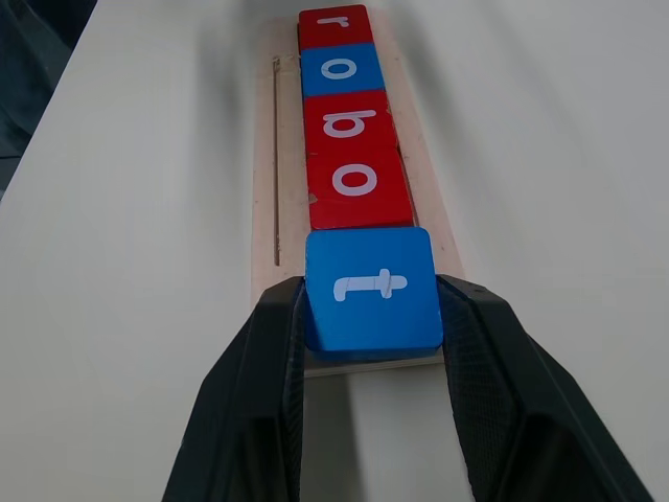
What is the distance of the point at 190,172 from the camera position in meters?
0.158

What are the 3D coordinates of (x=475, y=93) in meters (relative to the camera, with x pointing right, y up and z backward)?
(0.062, 0.067, -0.175)

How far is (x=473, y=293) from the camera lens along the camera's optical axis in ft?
0.273

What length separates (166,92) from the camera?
18.7 centimetres

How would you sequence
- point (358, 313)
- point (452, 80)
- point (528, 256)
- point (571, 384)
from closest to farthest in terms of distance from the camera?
point (571, 384) → point (358, 313) → point (528, 256) → point (452, 80)

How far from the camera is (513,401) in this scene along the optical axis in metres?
0.060

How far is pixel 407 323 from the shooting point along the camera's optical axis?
0.089 metres

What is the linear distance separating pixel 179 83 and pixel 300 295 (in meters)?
0.147

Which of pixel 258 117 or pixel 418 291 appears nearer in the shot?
pixel 418 291

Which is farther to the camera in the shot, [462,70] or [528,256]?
[462,70]

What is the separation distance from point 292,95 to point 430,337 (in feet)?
0.390

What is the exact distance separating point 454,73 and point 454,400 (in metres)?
0.148

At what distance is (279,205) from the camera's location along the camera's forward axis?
5.44 inches

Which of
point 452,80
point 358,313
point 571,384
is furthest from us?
point 452,80

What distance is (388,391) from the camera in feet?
0.347

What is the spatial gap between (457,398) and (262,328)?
4.4 centimetres

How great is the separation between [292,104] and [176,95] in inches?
2.36

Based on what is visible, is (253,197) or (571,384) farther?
(253,197)

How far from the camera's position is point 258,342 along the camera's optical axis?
0.229ft

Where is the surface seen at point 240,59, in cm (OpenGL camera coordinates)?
(-4.2, 9.0, -19.3)

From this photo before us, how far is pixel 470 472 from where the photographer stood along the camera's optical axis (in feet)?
0.255

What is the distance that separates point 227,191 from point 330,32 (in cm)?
7.7

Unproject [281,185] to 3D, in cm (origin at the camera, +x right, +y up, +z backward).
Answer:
(-1.7, 2.3, -14.2)
